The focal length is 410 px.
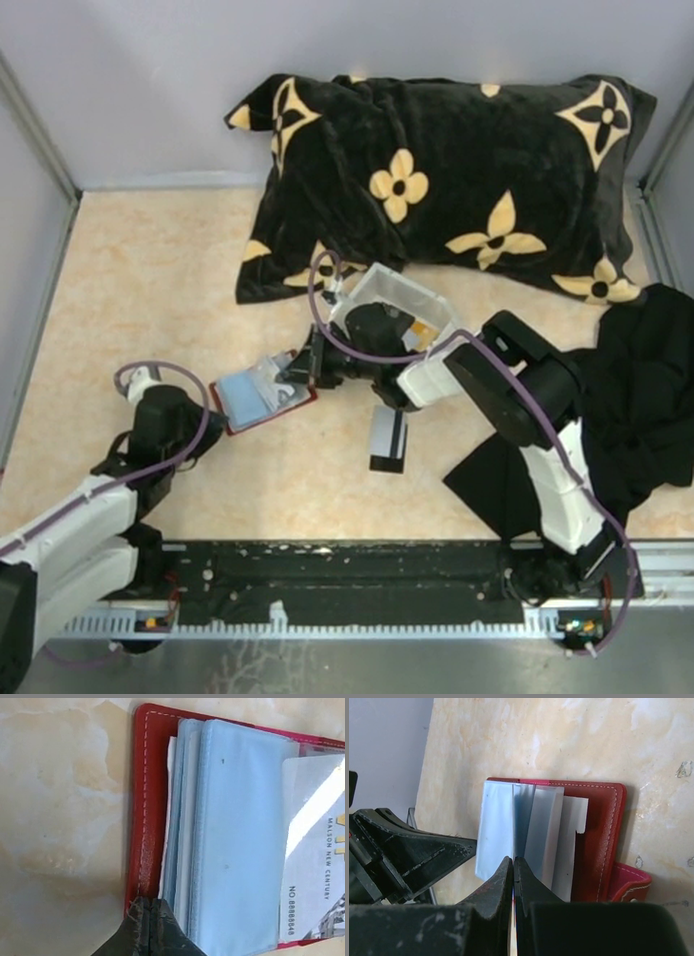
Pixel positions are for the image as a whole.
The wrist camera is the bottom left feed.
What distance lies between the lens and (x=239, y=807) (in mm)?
159

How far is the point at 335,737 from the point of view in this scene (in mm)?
220

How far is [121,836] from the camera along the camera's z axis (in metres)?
0.147

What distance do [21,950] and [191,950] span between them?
6.2cm

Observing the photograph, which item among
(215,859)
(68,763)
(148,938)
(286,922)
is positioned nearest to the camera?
(148,938)

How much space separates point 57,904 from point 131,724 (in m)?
0.067

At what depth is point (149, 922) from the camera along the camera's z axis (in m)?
0.120

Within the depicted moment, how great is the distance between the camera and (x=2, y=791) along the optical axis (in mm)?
121

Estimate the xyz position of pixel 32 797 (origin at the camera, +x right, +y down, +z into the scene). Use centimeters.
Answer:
(-4.4, -0.9, 12.6)

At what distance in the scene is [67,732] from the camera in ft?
0.431

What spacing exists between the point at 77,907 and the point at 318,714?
0.494 feet

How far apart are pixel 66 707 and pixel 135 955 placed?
8.1cm

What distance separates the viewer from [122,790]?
0.478 ft

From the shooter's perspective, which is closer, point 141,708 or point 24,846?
point 24,846

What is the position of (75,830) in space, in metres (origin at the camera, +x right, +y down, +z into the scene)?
(-0.033, 0.001, 0.136)

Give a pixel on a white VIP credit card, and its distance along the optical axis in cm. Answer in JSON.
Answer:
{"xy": [336, 846], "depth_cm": 18.5}

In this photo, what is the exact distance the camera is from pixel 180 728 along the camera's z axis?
0.148 metres

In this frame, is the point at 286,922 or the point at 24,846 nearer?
the point at 24,846
